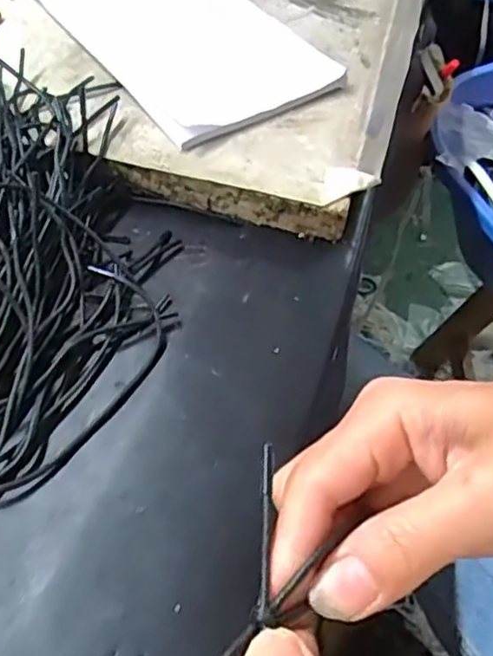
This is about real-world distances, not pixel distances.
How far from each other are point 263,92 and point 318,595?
39.6 centimetres

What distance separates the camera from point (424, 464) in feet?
0.684

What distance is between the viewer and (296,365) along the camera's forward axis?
1.108 feet

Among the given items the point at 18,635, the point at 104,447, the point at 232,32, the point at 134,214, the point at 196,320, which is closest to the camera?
the point at 18,635

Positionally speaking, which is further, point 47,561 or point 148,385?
point 148,385

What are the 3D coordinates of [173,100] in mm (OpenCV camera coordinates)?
(-62, -192, 555)

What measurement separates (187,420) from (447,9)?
583 millimetres

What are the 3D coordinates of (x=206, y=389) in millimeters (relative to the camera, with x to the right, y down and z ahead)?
(-19, 28, 320)

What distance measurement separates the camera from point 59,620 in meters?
0.258

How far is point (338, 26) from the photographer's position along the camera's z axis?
0.481 metres

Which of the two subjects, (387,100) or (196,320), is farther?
(387,100)

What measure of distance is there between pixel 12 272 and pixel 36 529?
4.55 inches

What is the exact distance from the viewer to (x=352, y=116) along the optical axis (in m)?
0.414

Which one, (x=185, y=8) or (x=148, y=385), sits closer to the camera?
(x=148, y=385)

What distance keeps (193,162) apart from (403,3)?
0.894ft

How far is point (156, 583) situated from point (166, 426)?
66 millimetres

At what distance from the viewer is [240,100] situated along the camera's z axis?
1.709ft

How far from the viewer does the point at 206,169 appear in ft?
1.222

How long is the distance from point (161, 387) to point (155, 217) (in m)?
0.112

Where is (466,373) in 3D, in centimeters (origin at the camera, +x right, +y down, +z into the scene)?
(34.6, 6.9, 108.2)

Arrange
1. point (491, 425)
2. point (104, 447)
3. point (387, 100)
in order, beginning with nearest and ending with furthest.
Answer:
point (491, 425) → point (104, 447) → point (387, 100)

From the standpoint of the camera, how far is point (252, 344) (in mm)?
335

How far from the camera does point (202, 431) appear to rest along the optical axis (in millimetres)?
307
